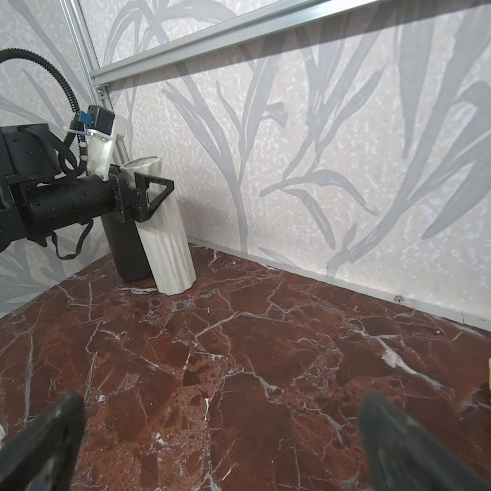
1. What side-to-side motion aligns the claw with the white ribbed vase at x=169, y=244 in cm? Digits only. Positive means right.
-8.5
2. What forward advance puts the fingertips level with the white ribbed vase at x=169, y=244 in cm? Digits only.
39.4
